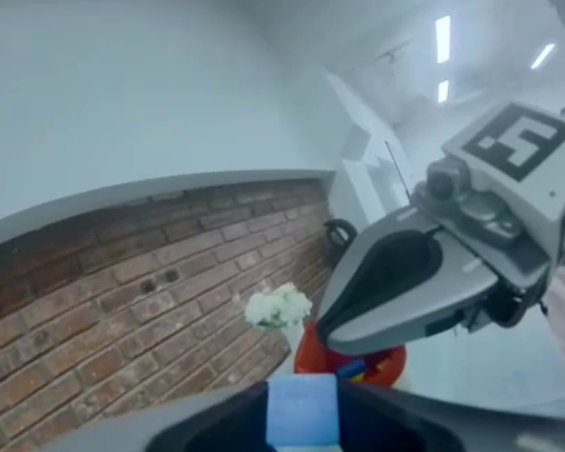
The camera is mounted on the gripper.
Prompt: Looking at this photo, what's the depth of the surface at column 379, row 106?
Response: 393.7 centimetres

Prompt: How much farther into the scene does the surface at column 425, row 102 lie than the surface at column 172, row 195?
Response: 338.0 centimetres

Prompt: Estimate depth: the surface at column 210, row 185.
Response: 76.2 centimetres

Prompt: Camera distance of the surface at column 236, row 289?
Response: 71.2 centimetres

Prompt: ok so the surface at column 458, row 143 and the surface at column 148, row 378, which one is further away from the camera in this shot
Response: The surface at column 148, row 378

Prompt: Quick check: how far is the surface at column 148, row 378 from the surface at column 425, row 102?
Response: 592.0 centimetres

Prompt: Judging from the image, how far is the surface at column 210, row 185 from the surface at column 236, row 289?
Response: 37.9 centimetres

